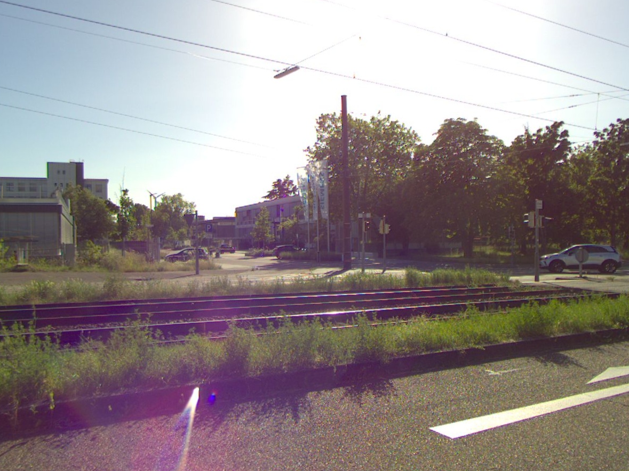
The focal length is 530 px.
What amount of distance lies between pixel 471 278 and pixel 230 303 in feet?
36.4

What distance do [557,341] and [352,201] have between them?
165ft

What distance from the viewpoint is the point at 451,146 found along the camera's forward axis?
48660mm

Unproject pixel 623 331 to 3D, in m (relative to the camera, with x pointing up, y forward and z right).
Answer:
(-1.49, 9.01, 4.98)

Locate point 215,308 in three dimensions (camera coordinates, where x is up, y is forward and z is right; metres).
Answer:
(-1.45, 10.74, -2.07)

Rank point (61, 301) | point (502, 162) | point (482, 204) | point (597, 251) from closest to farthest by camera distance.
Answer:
point (61, 301) < point (597, 251) < point (482, 204) < point (502, 162)

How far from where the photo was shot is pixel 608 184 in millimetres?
53497

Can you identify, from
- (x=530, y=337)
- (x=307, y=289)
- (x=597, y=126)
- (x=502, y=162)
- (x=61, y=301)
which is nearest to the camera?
(x=530, y=337)

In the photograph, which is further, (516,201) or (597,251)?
(516,201)

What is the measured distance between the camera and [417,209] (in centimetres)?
4939

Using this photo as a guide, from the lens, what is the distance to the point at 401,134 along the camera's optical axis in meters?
61.9

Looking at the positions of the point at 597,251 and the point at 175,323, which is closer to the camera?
the point at 175,323

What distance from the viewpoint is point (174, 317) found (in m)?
9.24

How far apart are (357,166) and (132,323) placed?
53319 millimetres

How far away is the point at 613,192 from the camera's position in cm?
5554

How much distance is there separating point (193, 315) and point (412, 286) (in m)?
9.46

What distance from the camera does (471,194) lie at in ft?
152

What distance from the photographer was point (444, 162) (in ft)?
157

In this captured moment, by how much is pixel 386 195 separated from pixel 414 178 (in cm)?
1078

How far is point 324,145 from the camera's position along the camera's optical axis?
219 ft

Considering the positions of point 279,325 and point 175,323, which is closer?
point 175,323

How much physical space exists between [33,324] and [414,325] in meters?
6.35

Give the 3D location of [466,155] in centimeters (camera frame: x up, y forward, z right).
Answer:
(681, 4776, 1321)
